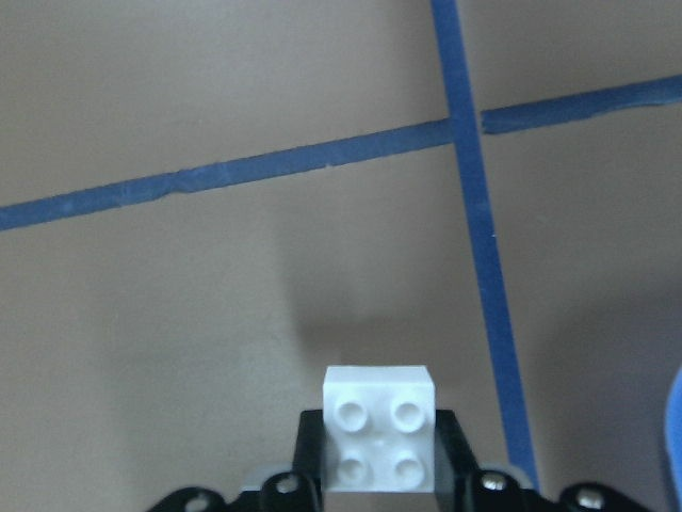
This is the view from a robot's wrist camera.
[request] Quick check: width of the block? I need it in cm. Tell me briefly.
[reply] My estimate is 3.2 centimetres.
